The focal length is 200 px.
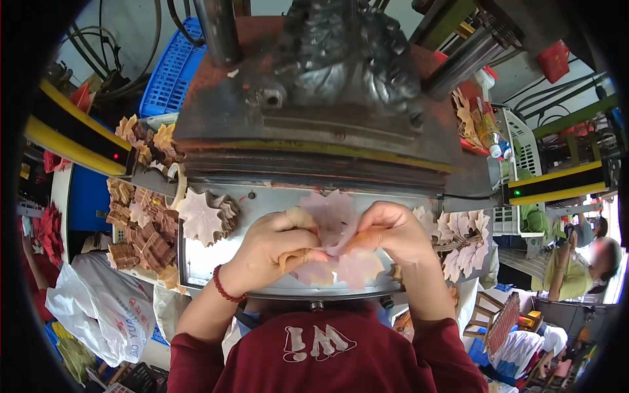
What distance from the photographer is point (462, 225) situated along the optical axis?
1.272ft

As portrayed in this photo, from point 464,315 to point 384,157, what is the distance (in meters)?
0.840

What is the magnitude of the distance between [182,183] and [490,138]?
0.650 m

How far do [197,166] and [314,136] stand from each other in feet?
0.652

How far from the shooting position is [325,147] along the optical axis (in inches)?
10.61

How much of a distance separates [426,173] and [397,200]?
88 mm

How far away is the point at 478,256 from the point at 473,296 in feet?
1.360

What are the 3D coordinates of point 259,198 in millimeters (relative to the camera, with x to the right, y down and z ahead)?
(-115, -4, 338)

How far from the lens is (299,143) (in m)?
0.262

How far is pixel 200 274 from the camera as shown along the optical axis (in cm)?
29.8

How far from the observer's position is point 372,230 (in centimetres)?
23.3

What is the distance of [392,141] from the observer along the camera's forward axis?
27.4 cm

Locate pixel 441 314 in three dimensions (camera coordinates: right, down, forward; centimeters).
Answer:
(19.1, 18.7, 25.5)

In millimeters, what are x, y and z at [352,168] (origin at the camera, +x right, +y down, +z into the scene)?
(42, -52, 311)

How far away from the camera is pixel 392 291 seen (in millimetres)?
378

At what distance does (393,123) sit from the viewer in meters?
0.224

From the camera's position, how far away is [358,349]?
18.9 cm
